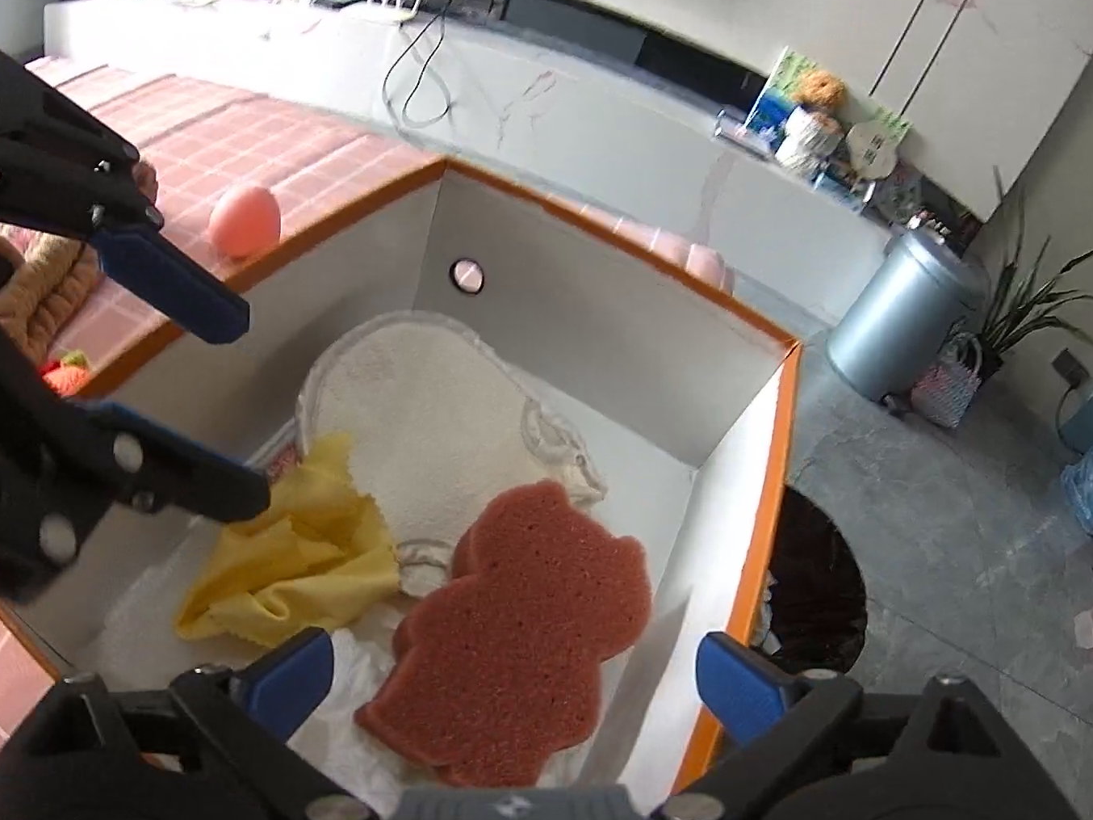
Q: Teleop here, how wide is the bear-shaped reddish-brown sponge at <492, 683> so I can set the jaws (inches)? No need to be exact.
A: 3 inches
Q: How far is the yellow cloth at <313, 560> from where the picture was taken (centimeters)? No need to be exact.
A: 22 centimeters
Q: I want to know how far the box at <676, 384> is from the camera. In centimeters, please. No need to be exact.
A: 32 centimeters
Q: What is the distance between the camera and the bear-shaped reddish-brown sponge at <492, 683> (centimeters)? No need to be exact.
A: 19 centimeters
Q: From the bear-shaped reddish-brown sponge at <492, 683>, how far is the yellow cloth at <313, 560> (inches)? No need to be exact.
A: 3 inches
